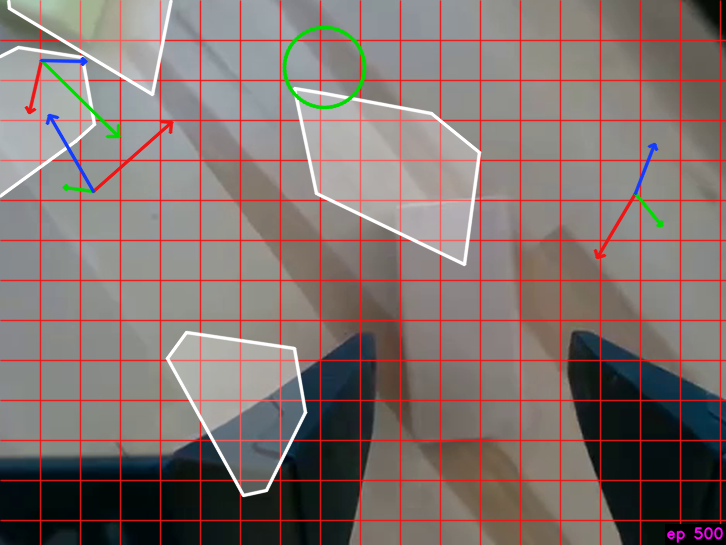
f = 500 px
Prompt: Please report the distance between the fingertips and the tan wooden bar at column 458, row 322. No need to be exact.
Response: about 3 centimetres

